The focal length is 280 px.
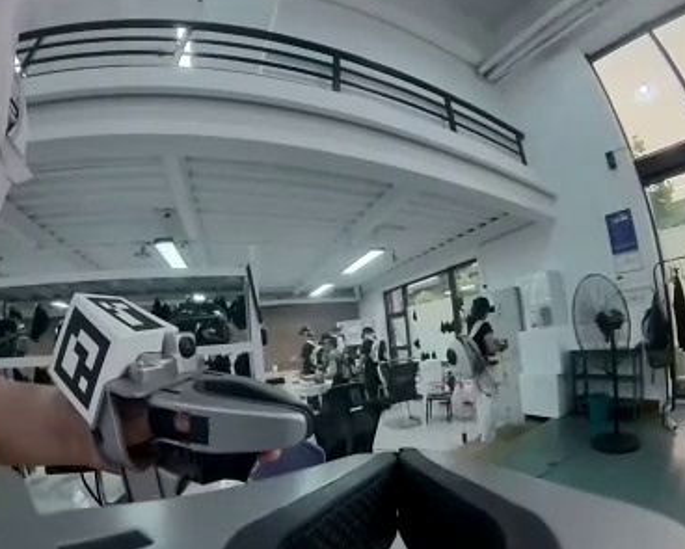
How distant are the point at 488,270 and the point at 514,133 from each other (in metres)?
2.058

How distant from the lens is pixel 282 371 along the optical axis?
184.86 inches

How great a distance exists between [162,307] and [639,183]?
4.613 metres

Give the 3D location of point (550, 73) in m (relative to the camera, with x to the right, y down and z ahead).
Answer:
(2.740, -2.996, 2.905)

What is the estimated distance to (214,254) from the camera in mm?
4208

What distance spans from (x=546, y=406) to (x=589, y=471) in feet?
4.366

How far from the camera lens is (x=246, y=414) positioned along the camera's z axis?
19.5 cm

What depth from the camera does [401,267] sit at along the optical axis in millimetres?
5050

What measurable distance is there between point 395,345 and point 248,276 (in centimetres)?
387.9

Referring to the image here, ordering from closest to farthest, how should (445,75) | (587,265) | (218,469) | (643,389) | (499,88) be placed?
(218,469) < (643,389) < (587,265) < (445,75) < (499,88)

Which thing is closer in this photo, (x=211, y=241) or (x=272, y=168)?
(x=272, y=168)

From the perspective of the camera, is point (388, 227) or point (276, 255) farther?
point (276, 255)

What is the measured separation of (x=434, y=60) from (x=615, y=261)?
11.185ft

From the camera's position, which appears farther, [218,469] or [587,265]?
[587,265]

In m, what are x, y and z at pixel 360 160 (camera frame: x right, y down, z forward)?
(0.112, -0.839, 2.034)

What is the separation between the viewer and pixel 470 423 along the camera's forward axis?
3.322m

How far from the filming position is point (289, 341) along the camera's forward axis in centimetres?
478.8

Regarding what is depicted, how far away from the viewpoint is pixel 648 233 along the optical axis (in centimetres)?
186.4

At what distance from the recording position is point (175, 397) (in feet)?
0.636

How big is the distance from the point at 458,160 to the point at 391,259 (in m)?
2.236

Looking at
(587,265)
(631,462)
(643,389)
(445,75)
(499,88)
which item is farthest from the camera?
(499,88)

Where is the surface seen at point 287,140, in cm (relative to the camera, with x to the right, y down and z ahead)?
(-38.1, -88.9, 183.4)

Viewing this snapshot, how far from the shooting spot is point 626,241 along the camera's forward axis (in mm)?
2083
